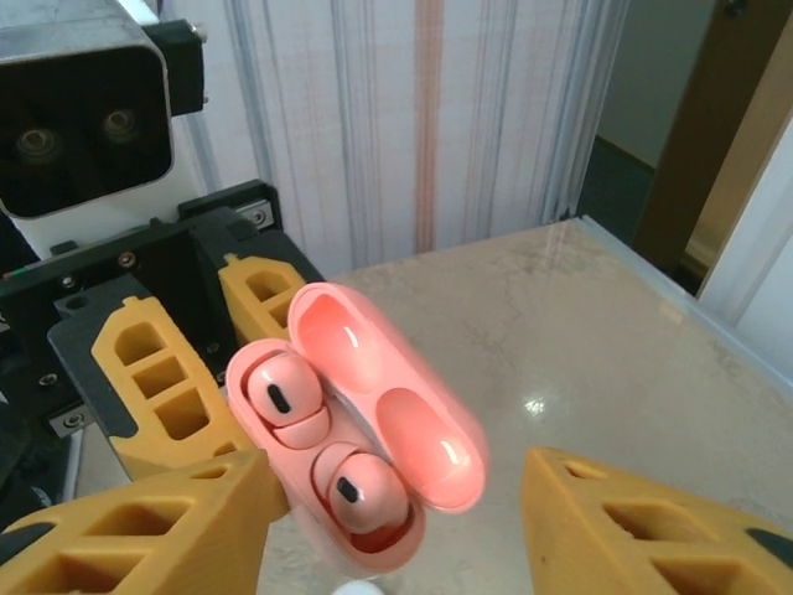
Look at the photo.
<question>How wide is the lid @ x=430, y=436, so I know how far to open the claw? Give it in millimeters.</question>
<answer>20</answer>
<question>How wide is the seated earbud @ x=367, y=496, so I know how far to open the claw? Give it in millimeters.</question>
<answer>16</answer>
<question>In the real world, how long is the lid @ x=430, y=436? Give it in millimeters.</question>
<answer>60</answer>
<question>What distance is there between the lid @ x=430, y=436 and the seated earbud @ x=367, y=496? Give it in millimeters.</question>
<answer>18</answer>
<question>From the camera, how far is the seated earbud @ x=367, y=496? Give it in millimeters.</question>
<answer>97</answer>
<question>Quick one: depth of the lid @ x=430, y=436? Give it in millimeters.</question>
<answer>104</answer>
